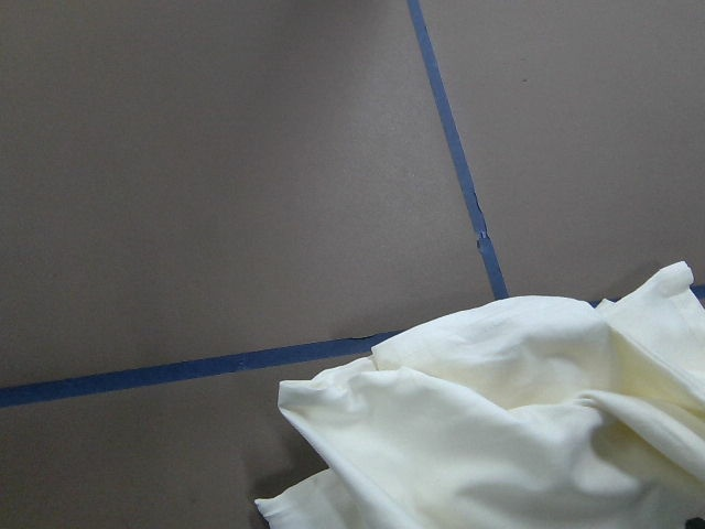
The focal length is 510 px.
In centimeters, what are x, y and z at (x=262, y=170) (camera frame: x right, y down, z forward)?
(-5.9, -6.4, 33.5)

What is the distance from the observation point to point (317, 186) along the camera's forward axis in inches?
13.27

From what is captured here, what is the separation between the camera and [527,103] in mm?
394

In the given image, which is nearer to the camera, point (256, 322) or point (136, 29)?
point (256, 322)

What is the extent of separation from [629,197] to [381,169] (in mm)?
186

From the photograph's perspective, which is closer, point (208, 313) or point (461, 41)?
point (208, 313)

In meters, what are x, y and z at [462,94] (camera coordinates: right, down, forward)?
(0.082, -0.131, 0.387)

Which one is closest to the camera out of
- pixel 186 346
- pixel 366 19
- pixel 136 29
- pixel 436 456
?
pixel 436 456

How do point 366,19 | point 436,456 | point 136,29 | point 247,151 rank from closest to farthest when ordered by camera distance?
point 436,456
point 247,151
point 136,29
point 366,19

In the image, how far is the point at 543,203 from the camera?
361 mm

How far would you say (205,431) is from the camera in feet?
0.899

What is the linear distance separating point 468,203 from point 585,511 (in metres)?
0.195

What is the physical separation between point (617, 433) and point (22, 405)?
305mm

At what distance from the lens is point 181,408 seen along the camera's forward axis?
0.276m

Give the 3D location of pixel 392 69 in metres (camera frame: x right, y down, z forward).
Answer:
(0.030, -0.148, 0.384)

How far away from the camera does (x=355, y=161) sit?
34.9 centimetres

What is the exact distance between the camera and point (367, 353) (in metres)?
0.301

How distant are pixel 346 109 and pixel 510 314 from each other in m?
0.183

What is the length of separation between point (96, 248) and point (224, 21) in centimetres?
19.4

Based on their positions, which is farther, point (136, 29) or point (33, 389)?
point (136, 29)

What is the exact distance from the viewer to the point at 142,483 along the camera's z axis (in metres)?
0.261

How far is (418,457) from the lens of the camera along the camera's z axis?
10.15 inches

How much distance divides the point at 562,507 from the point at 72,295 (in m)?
0.283
